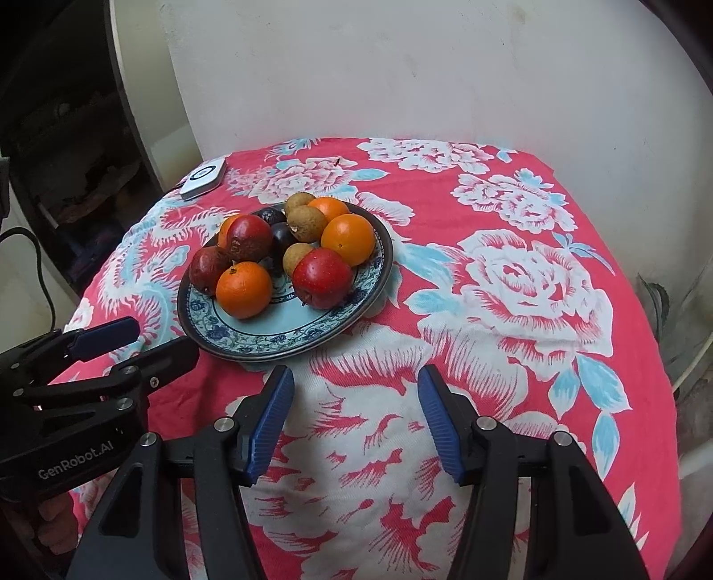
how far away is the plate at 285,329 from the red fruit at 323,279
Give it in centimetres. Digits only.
3.6
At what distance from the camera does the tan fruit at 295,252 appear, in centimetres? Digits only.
15.9
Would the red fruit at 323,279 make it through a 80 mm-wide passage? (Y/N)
Y
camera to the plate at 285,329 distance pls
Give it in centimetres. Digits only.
14.6
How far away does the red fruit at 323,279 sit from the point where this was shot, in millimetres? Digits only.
135
